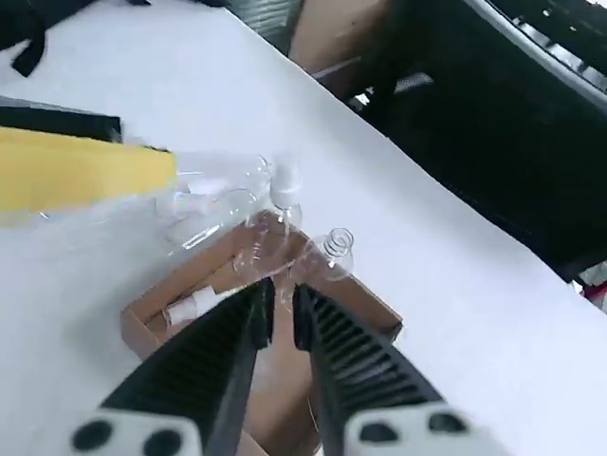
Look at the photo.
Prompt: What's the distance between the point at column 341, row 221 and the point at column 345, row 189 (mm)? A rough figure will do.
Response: 45 millimetres

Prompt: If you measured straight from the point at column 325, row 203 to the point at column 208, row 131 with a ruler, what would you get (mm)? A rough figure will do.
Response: 150 millimetres

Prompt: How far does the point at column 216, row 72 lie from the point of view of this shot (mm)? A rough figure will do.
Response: 527 millimetres

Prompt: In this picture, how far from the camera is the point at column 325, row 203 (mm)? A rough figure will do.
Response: 453 millimetres

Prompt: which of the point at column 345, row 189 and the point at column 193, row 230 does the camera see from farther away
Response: the point at column 345, row 189

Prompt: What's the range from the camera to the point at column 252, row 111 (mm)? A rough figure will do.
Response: 504 millimetres

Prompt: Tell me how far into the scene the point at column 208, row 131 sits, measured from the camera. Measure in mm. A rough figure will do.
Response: 467 millimetres

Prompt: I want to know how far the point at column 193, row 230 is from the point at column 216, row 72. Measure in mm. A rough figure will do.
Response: 233 millimetres

